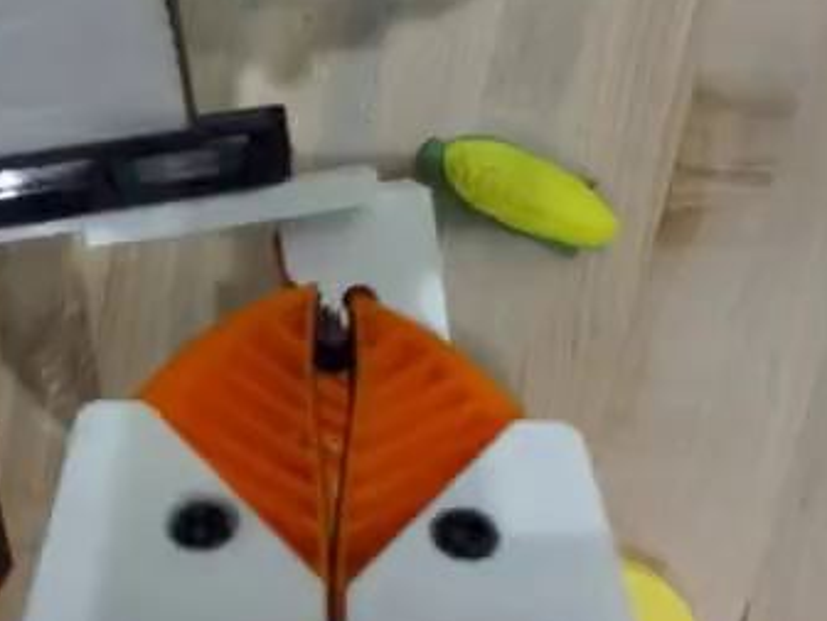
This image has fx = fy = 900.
The estimated width of the toy corn near (525, 190) is 34 millimeters.
Seen from the camera, the toy corn near (525, 190) lies at a depth of 380 millimeters.
The longest visible dimension of the toy corn near (525, 190) is 94 millimeters.
